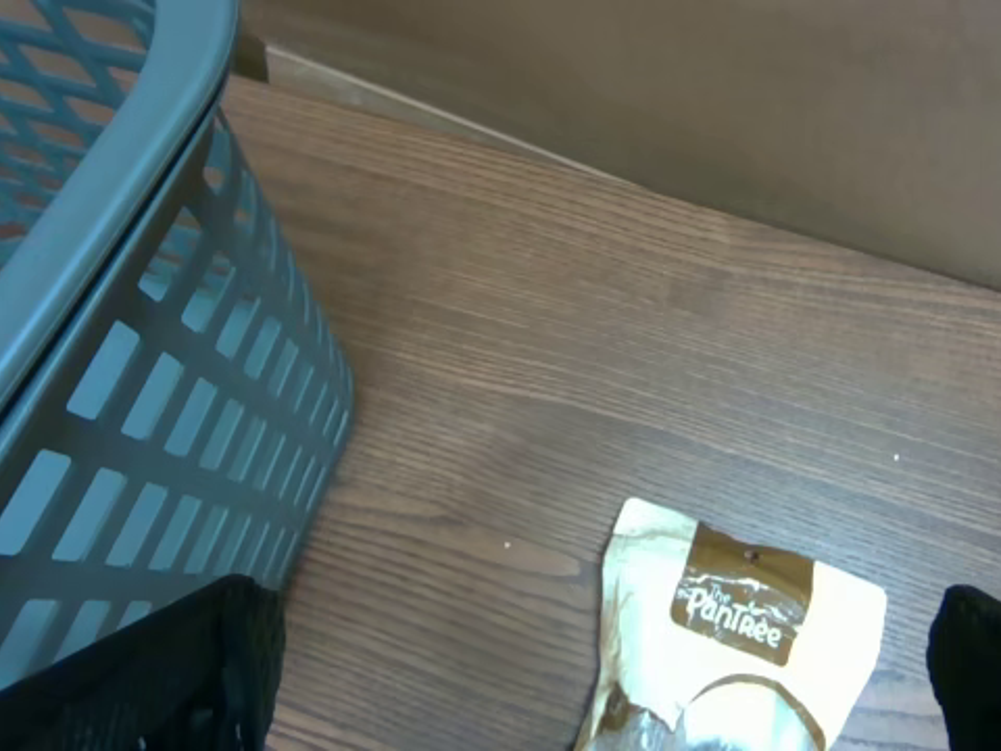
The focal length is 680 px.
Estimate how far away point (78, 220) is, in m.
0.142
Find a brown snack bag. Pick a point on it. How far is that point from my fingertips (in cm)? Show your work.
Where the fingertips would meet: at (592, 617), depth: about 9.5 cm
Brown snack bag: at (743, 626), depth: about 35.7 cm
Ahead = object depth - fingertip depth = 35.7 - 9.5 = 26.2 cm
Right of the fingertips: about 7.7 cm
Down from the fingertips: about 9.8 cm
Straight-line distance = sqrt(ahead^2 + right^2 + down^2) = sqrt(26.2^2 + 7.7^2 + 9.8^2) = 29.0 cm
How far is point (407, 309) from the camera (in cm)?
44.6
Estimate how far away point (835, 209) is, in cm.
45.9
